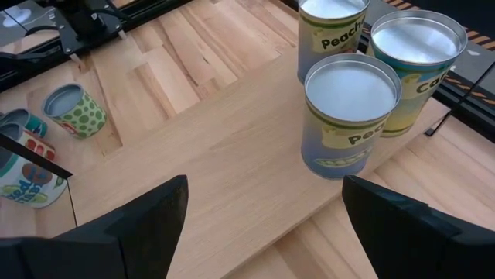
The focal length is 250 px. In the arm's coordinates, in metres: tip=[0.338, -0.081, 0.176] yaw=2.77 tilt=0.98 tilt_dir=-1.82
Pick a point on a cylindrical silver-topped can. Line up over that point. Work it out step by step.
Cylindrical silver-topped can: pixel (330, 18)
Going straight down, the gripper lands at: (287, 260)
Gap right in the picture ≈ 0.063 m
Gap up in the picture ≈ 0.178 m
Picture right, in the arm's axes = (cos(yaw), sin(yaw)) = (cos(2.77), sin(2.77)) = (-0.932, 0.363)
Picture up, in the arm's axes = (-sin(yaw), cos(yaw)) = (-0.363, -0.932)
Move = gap right * picture right + gap up * picture up = 0.063 * (-0.932, 0.363) + 0.178 * (-0.363, -0.932) = (-0.123, -0.143) m
New position = tip + move = (0.338, -0.081) + (-0.123, -0.143) = (0.215, -0.224) m
Length of the move = sqrt((-0.123)^2 + (-0.143)^2) = 0.189 m
Already lined up (within 0.02 m)? 0.189 >= 0.02, so no
